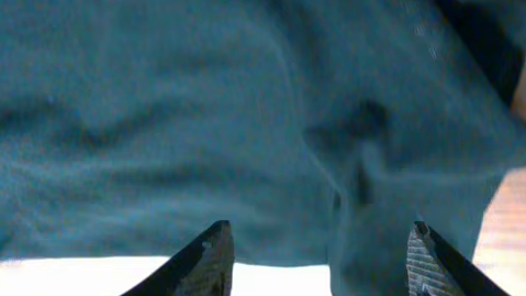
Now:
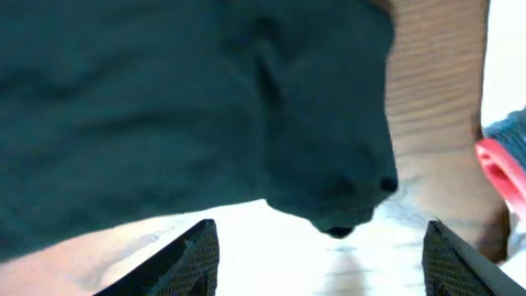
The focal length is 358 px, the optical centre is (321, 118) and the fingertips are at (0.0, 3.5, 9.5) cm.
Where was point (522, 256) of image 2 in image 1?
out of view
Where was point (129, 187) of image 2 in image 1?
[173, 229]
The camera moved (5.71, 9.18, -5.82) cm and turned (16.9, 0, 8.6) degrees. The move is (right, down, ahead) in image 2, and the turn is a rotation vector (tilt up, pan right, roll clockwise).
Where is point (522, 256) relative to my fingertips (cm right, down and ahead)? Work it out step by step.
In image 1: out of view, so can't triangulate
Estimated depth ≈ 22.9 cm
Right of the camera ≈ 13.0 cm
Down from the camera ≈ 9.0 cm
From the fingertips = (right, down, depth) - fingertips = (13.0, 9.0, 22.9) - (0.0, 3.5, 9.5) = (13.0, 5.5, 13.4) cm
Between the fingers? no
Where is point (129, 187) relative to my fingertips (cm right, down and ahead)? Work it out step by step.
In image 1: (173, 229)
Lens distortion: small
Without the rotation = (173, 229) rotated by (-16.9, 0, -8.6) degrees = (179, 387)
Disparity in y = 387 - 187 = 200 px
Pixels from centre = 387 - 118 = 269 px
Depth = (focal length * move down - pixels from centre * move ahead) / disparity = (358 * 9.18 - 269 * (-5.82)) / 200 = (3286.44 - (-1565.58)) / 200 = 4852.02 / 200 = 24.3 cm
Right of the camera ≈ -13.2 cm
Down from the camera ≈ 4.7 cm
From the fingertips = (right, down, depth) - fingertips = (-13.2, 4.7, 24.3) - (0.0, 3.5, 9.5) = (-13.2, 1.2, 14.8) cm
Between the fingers? no
